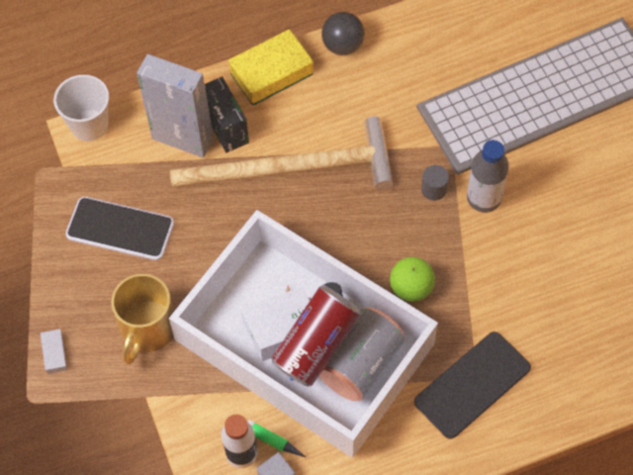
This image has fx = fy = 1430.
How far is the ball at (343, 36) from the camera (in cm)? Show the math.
True size: about 6.5 cm
Edges: (343, 12), (343, 55)
Size in the image = 55 - 12 = 43 px
Distance from the camera = focal length * true size / size in the image = 1430 * 6.5 / 43 = 216.2 cm
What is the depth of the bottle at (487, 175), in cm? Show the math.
True size: about 5.0 cm
Edges: (471, 172), (506, 179)
Size in the image = sqrt((506 - 471)^2 + (179 - 172)^2) = 36 px
Distance from the camera = focal length * true size / size in the image = 1430 * 5.0 / 36 = 198.6 cm
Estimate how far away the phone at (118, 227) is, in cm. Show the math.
True size: about 14.3 cm
Edges: (73, 217), (167, 239)
Size in the image = sqrt((167 - 73)^2 + (239 - 217)^2) = 97 px
Distance from the camera = focal length * true size / size in the image = 1430 * 14.3 / 97 = 210.8 cm
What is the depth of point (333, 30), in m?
2.144
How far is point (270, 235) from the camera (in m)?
2.010
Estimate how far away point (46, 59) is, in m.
3.111
